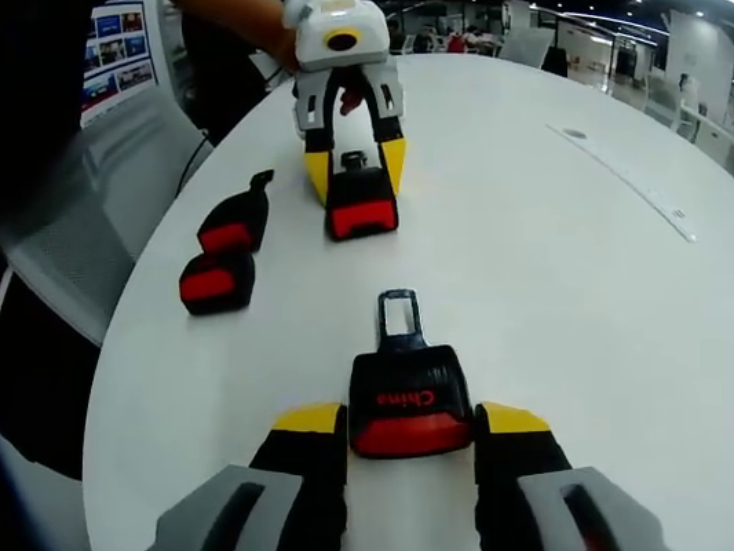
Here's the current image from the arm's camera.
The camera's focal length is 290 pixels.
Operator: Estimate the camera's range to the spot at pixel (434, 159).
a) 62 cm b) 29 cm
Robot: b) 29 cm
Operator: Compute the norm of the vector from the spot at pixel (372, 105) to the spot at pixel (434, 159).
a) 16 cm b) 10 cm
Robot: b) 10 cm
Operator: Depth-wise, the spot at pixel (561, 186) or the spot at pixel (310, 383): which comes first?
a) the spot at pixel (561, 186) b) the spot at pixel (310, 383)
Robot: b) the spot at pixel (310, 383)
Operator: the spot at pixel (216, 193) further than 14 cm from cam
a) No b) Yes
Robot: b) Yes
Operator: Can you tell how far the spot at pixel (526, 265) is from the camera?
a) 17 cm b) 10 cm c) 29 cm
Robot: a) 17 cm
